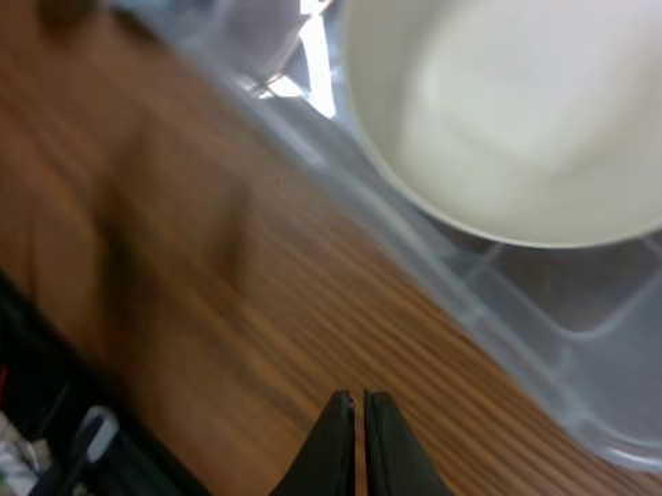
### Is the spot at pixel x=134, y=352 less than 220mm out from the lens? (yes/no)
No.

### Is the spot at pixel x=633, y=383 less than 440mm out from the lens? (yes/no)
Yes.

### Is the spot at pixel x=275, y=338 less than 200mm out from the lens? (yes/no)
No.

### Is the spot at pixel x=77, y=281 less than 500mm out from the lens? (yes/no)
Yes.

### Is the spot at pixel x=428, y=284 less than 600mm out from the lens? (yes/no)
Yes.

